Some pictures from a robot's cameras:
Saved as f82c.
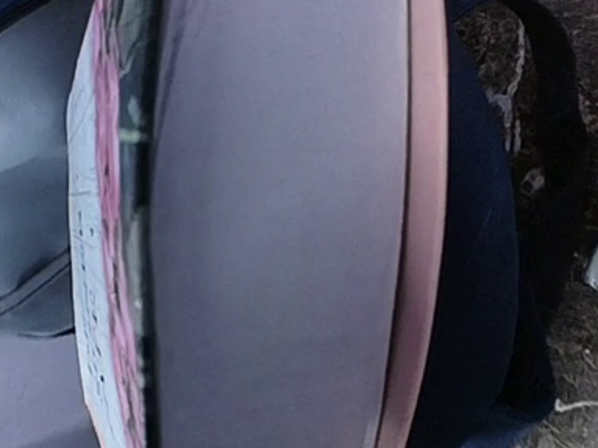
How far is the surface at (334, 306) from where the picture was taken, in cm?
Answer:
6.8 centimeters
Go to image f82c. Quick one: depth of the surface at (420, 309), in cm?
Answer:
7.2 centimeters
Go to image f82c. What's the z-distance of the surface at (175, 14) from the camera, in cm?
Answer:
5.9 centimeters
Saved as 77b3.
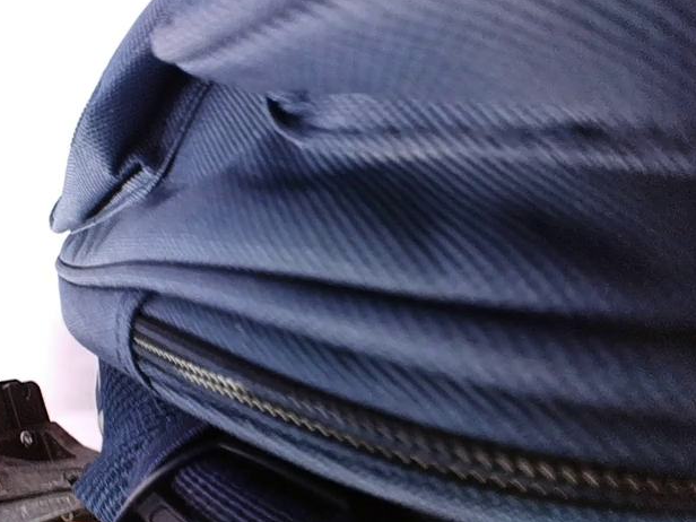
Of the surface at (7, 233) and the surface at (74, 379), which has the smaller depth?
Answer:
the surface at (7, 233)
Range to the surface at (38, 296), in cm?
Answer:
47.7 centimeters
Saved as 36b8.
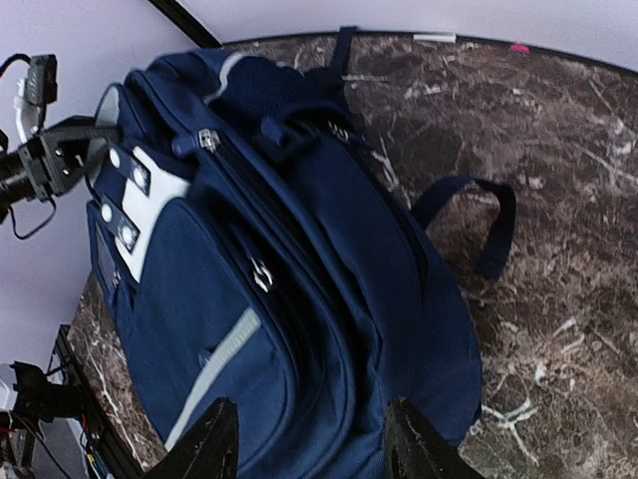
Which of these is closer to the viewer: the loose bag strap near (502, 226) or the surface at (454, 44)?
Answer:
the loose bag strap near (502, 226)
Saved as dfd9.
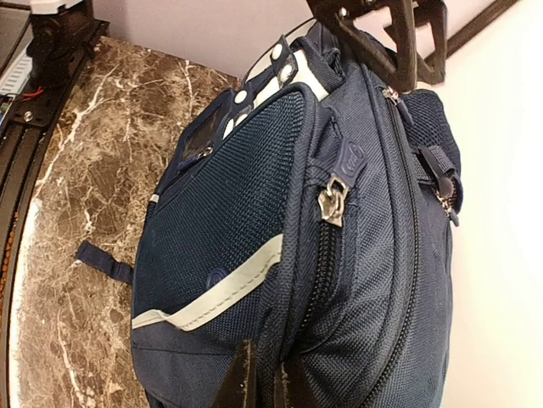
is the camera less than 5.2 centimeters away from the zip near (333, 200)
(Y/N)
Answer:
N
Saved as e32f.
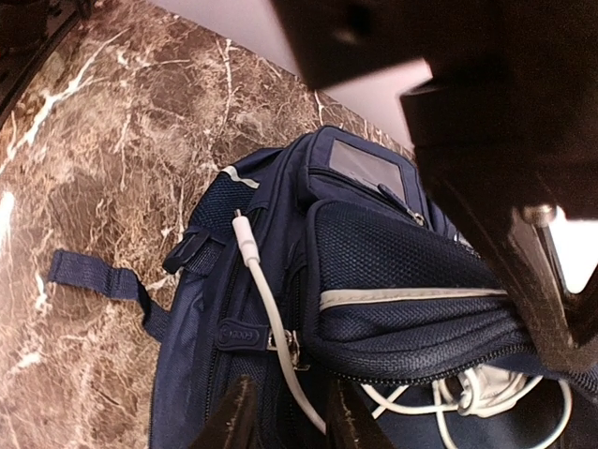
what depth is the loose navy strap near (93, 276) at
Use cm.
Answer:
19.9 centimeters
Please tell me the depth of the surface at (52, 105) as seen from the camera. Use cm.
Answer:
21.6 centimeters
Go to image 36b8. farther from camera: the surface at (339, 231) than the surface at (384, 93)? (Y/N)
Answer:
N
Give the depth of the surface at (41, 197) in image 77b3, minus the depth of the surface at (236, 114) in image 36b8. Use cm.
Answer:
23.7 centimeters
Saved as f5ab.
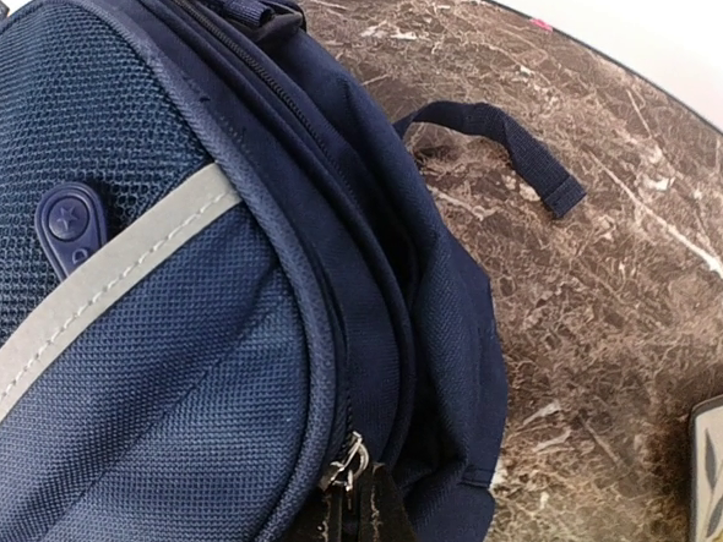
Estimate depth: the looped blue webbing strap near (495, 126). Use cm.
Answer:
25.2 centimeters
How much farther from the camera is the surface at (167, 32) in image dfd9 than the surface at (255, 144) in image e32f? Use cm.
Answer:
15.5 centimeters
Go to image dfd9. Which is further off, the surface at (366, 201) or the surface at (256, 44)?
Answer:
the surface at (256, 44)
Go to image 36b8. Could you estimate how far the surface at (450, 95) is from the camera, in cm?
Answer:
33.3 centimeters
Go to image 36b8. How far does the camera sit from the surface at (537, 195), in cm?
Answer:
25.8 centimeters
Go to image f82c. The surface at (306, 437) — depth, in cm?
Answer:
6.7 centimeters
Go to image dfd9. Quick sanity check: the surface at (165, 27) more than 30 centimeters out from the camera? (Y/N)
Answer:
Y
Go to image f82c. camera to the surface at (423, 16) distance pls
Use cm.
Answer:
7.2 centimeters
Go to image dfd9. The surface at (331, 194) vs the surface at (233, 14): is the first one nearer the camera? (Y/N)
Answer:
Y
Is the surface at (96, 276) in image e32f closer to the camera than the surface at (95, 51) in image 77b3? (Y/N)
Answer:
Y
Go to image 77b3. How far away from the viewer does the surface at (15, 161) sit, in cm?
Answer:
42.8 centimeters
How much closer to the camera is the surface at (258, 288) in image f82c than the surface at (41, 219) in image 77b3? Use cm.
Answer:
40.3 centimeters
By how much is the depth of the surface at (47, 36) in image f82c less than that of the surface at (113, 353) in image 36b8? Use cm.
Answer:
28.4 centimeters
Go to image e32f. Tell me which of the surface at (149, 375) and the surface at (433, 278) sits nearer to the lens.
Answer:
the surface at (433, 278)
